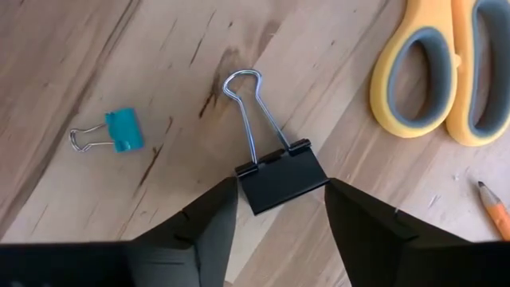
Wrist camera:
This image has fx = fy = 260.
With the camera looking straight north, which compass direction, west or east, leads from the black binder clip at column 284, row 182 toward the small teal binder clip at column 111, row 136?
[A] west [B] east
A
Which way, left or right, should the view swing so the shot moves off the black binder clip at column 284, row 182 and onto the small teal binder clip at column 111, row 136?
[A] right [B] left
B
